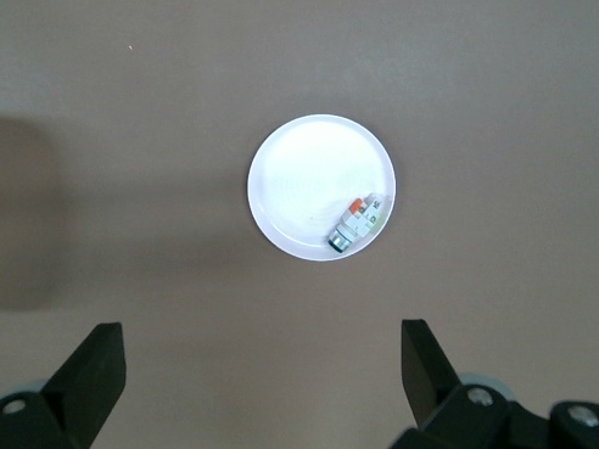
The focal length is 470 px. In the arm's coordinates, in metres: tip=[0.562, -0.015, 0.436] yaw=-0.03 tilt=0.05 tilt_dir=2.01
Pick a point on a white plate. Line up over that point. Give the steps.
White plate: at (322, 162)
Where the gripper would land: (289, 180)
Gap right in the image ≈ 0.042 m
Gap up in the image ≈ 0.022 m
Image right, in the arm's axes = (cos(yaw), sin(yaw)) = (cos(-0.03), sin(-0.03)) = (1.000, -0.030)
Image up, in the arm's axes = (-sin(yaw), cos(yaw)) = (0.030, 1.000)
Move = gap right × image right + gap up × image up = 0.042 × (1.000, -0.030) + 0.022 × (0.030, 1.000) = (0.043, 0.021) m
Goal = tip + move = (0.562, -0.015) + (0.043, 0.021) = (0.605, 0.006) m
Length of the move = √(0.043² + 0.021²) = 0.048 m
Already lined up (within 0.02 m)? 0.048 ≥ 0.02, so no
